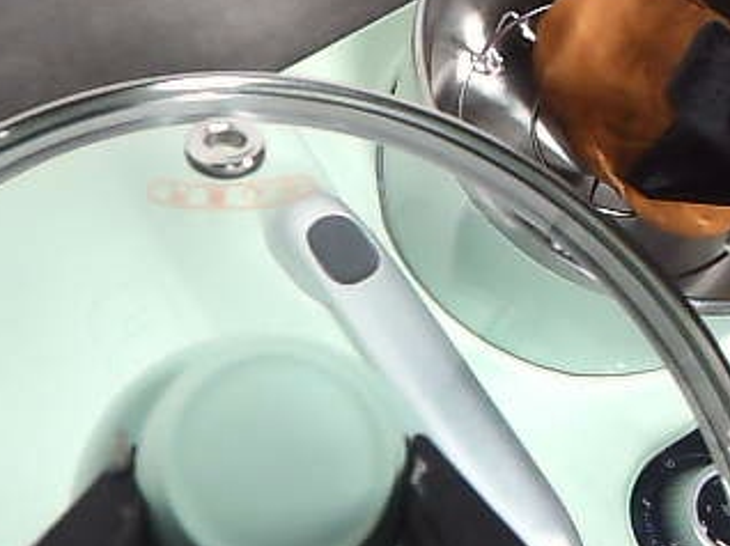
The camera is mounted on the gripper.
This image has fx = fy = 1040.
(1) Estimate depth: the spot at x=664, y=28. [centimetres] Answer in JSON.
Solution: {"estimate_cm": 33}
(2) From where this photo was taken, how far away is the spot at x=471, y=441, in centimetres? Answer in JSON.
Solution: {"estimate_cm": 29}
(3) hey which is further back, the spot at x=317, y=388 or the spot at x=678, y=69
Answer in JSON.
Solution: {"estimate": "spot at x=678, y=69"}
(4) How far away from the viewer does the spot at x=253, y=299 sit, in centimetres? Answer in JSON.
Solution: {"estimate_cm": 33}
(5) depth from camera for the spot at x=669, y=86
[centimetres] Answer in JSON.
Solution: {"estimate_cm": 31}
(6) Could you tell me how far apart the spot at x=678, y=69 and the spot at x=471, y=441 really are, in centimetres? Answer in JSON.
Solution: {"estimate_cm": 13}
